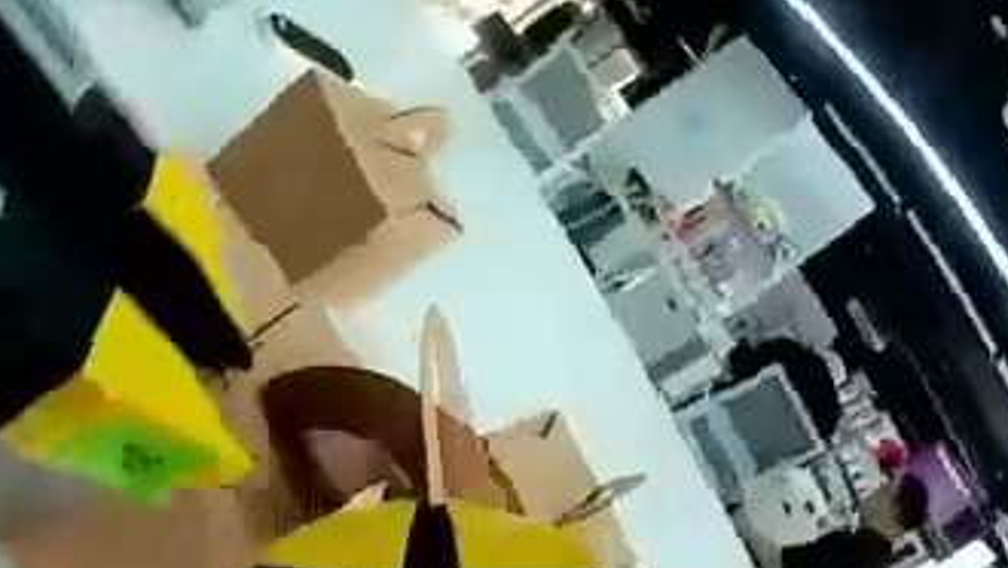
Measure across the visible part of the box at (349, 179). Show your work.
Real size ≈ 11.2 cm
Edges: (267, 246), (435, 110)
Size in the image = √((435 − 267)² + (246 − 110)²) = 216 px
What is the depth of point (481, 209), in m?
0.65
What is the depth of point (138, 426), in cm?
9.0
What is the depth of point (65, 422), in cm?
8.2
